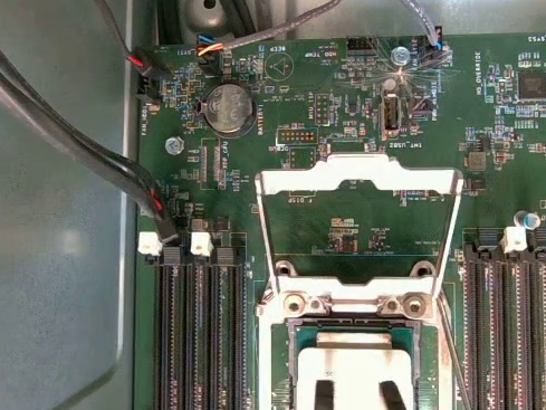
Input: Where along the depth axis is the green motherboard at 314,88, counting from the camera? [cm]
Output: ~17.3 cm.
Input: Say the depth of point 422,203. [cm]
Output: ~16.8 cm.
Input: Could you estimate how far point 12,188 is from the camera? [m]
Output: ~0.124 m.
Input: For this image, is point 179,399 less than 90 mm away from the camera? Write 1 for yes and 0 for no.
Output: 0
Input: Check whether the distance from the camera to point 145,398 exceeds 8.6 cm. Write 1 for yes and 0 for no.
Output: 1
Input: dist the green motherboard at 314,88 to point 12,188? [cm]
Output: ~10.8 cm.
